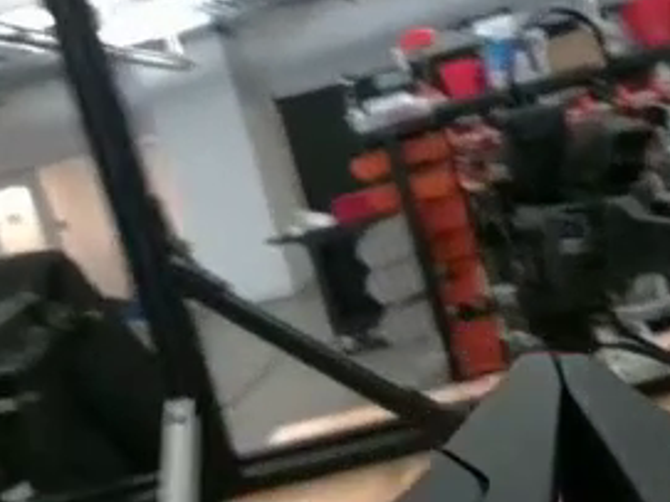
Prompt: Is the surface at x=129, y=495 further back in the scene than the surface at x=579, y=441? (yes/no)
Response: Yes.

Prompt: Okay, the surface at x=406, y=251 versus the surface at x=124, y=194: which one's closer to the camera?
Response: surface at x=124, y=194

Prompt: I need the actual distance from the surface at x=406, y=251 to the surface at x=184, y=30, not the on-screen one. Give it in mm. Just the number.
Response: 3044

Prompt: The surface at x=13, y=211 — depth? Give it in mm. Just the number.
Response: 5224

